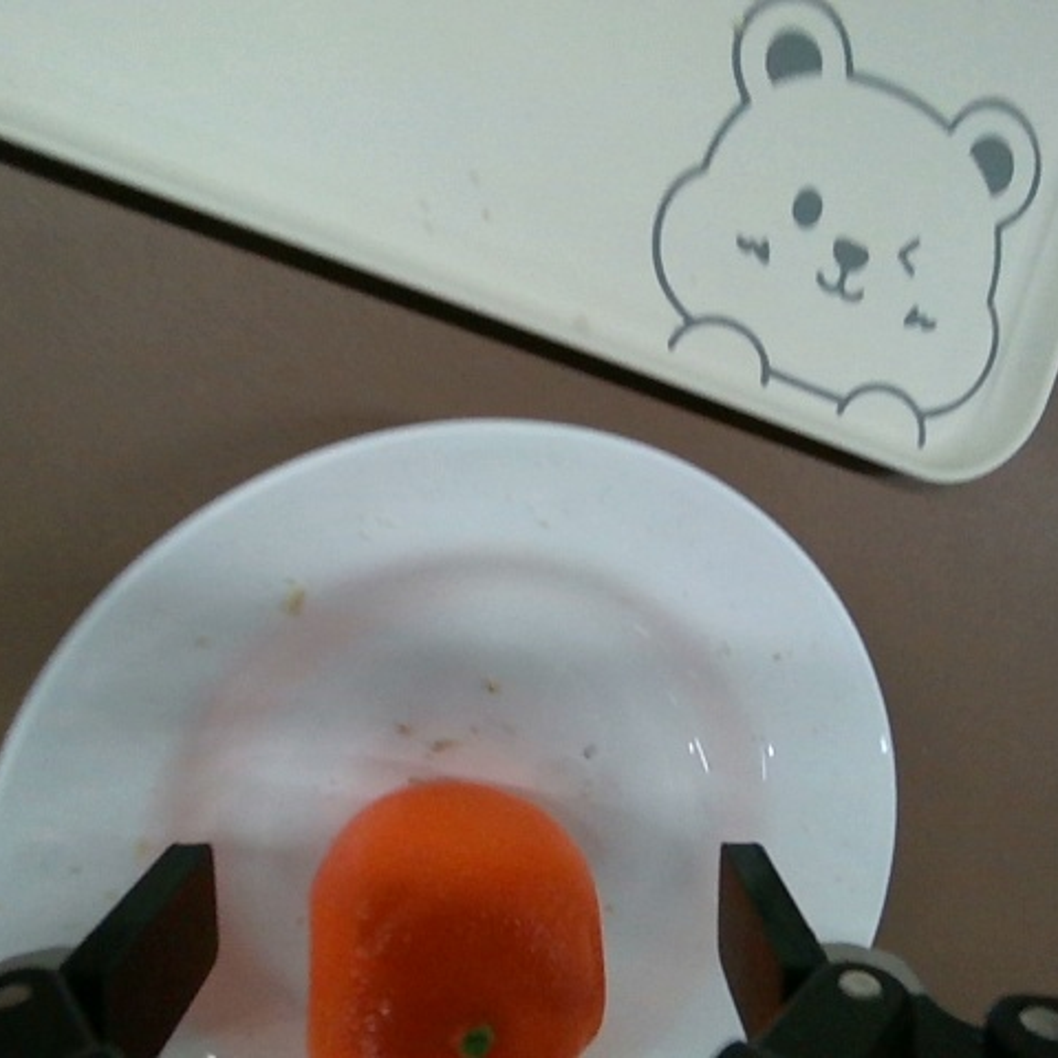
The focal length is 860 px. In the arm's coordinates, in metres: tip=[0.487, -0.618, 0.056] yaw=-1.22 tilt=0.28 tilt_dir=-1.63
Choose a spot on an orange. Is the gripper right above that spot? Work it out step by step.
Orange: at (455, 902)
Going straight down, the gripper lands at: (424, 733)
Offset right in the image ≈ -0.002 m
Offset up in the image ≈ -0.016 m
Image right, in the arm's axes = (cos(yaw), sin(yaw)) = (cos(-1.22), sin(-1.22)) = (0.344, -0.939)
Image up, in the arm's axes = (-sin(yaw), cos(yaw)) = (0.939, 0.344)
Move = offset right × image right + offset up × image up = -0.002 × (0.344, -0.939) + (-0.016) × (0.939, 0.344) = (-0.016, -0.004) m
Target = tip + move = (0.487, -0.618) + (-0.016, -0.004) = (0.471, -0.622) m
Length of the move = √((-0.016)² + (-0.004)²) = 0.016 m
Lined up (within 0.02 m)? 0.016 < 0.02, so yes
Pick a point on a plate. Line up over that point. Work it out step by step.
Plate: at (543, 611)
Going straight down, the gripper lands at: (424, 733)
Offset right in the image ≈ 0.032 m
Offset up in the image ≈ 0.031 m
Image right, in the arm's axes = (cos(yaw), sin(yaw)) = (cos(-1.22), sin(-1.22)) = (0.344, -0.939)
Image up, in the arm's axes = (-sin(yaw), cos(yaw)) = (0.939, 0.344)
Move = offset right × image right + offset up × image up = 0.032 × (0.344, -0.939) + 0.031 × (0.939, 0.344) = (0.040, -0.019) m
Target = tip + move = (0.487, -0.618) + (0.040, -0.019) = (0.527, -0.637) m
Length of the move = √(0.040² + (-0.019)²) = 0.044 m
Lined up to begin with (within 0.02 m)? 0.044 ≥ 0.02, so no
